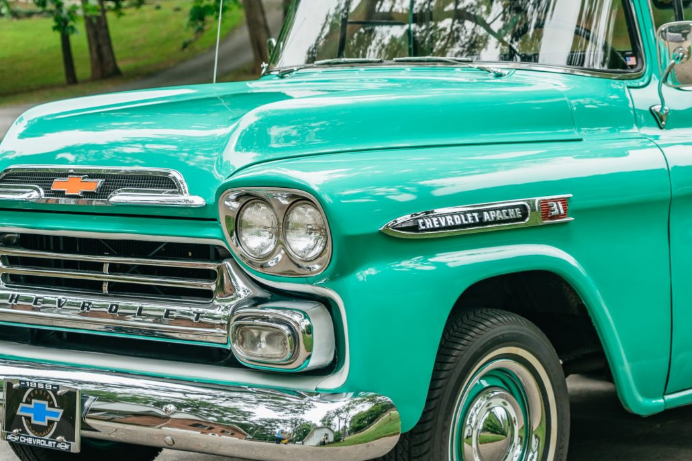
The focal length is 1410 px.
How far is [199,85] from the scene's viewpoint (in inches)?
199

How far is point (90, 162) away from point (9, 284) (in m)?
0.59

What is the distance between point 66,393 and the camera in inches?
173

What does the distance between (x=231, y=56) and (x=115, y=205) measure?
42091 millimetres

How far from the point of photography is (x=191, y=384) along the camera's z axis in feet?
13.8

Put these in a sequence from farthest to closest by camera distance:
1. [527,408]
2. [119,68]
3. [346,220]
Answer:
[119,68] > [527,408] > [346,220]

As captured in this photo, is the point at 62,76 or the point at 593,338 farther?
the point at 62,76

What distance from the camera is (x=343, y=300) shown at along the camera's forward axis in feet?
13.3

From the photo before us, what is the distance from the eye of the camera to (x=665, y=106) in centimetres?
526

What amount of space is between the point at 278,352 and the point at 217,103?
961 millimetres

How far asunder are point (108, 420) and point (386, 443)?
857mm

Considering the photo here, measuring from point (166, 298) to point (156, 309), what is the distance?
0.05 metres

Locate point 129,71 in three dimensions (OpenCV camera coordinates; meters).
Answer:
(-7.12, -5.26, 47.28)

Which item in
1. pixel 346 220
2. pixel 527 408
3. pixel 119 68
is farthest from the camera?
pixel 119 68

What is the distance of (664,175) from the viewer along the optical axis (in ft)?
16.6

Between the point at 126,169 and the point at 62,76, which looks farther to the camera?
the point at 62,76

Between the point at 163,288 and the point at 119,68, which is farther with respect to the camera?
the point at 119,68

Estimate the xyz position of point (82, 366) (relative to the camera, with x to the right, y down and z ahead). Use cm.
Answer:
(-82, 43, 451)

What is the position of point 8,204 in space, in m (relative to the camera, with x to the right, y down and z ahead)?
(-1.10, -0.09, 4.73)

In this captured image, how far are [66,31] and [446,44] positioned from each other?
1246cm

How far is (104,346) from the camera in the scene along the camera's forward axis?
183 inches

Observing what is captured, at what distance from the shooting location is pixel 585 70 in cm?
519

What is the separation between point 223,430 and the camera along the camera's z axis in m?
4.05
